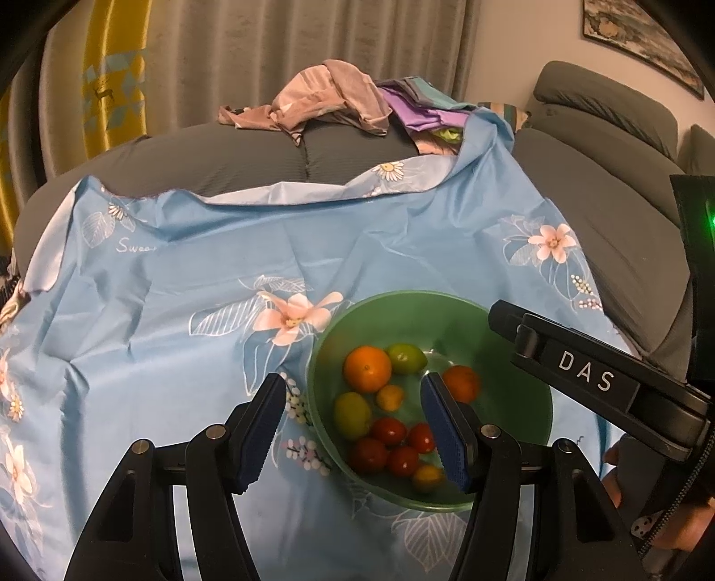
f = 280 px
please estimate depth for the point at (517,381)
In centimetres, please. No need to be exact. Format: JSON
Answer:
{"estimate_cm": 22}
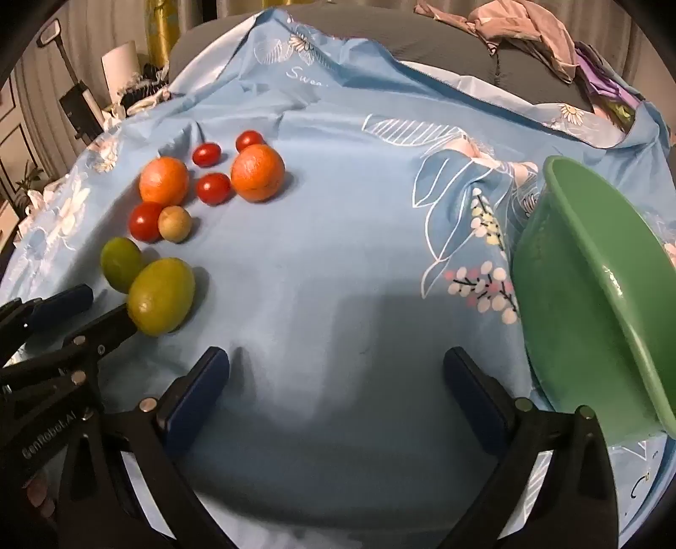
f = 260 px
please estimate depth for the point at (369,360)
In centimetres, please. No need to be exact. Format: JSON
Answer:
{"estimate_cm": 12}
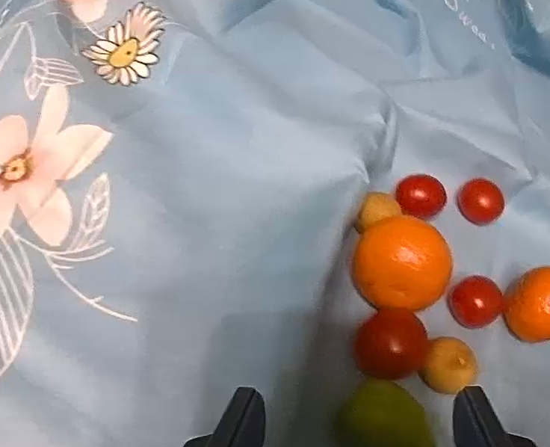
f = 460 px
please estimate depth for the point at (226,143)
In centimetres, please. No need to be exact. Format: JSON
Answer:
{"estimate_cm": 24}
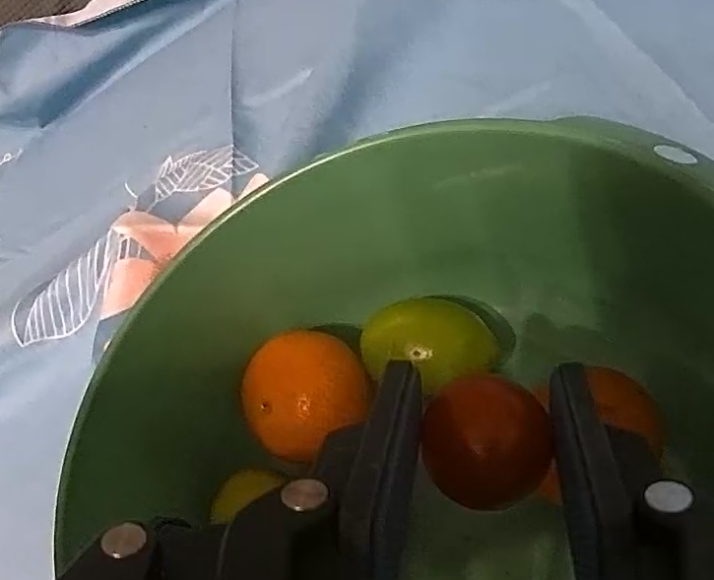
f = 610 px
please estimate depth for the point at (370,328)
In centimetres, please. No need to be exact. Format: JSON
Answer:
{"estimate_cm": 20}
